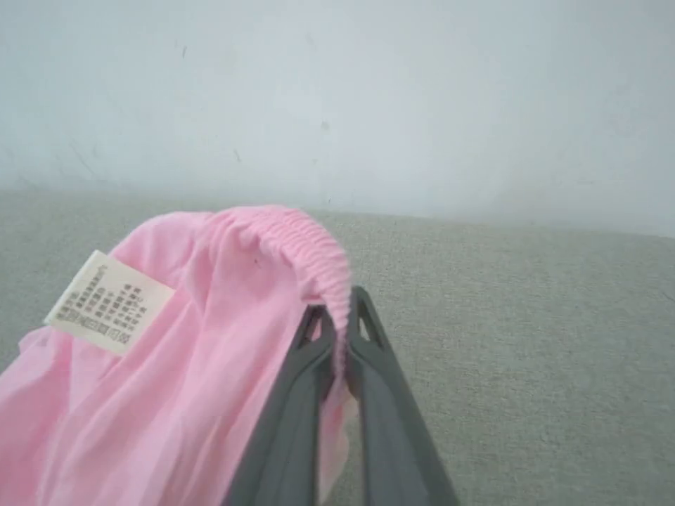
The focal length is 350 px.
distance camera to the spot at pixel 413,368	23 cm
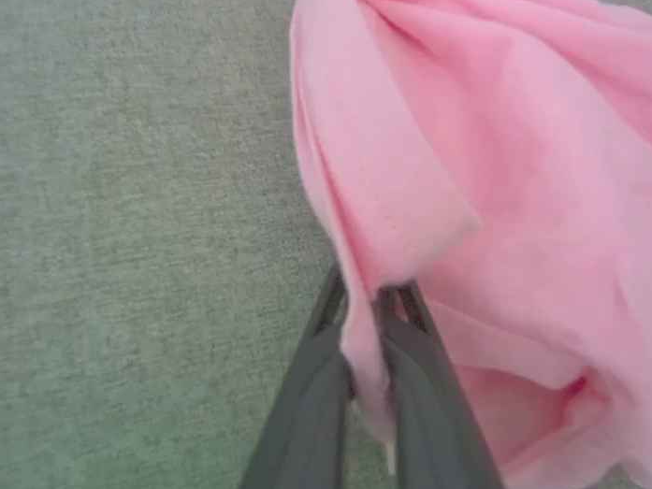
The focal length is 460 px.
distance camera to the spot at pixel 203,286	12 cm
